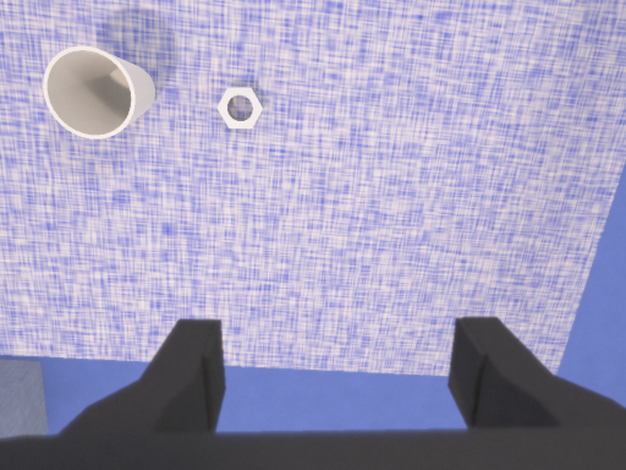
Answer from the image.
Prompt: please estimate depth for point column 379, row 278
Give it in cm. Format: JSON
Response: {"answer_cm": 53.5}

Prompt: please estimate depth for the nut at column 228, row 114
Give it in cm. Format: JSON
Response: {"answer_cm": 44.4}

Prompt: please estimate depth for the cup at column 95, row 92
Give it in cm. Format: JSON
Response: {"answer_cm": 42.6}

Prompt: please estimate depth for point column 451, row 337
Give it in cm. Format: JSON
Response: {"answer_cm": 56.7}

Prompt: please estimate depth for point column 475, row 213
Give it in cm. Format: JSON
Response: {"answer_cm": 51.4}

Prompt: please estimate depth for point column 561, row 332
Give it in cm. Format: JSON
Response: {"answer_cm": 57.4}

